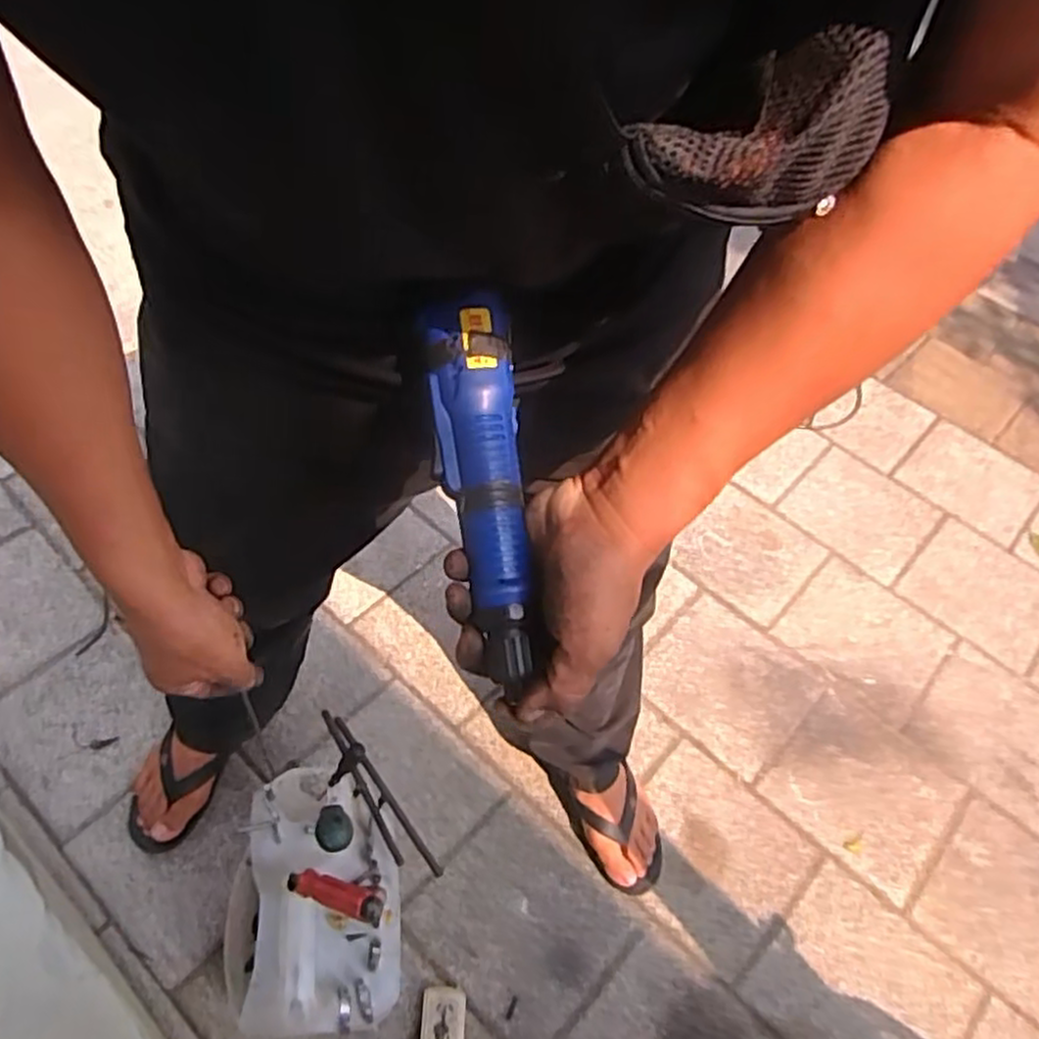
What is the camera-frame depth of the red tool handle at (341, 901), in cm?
64.3
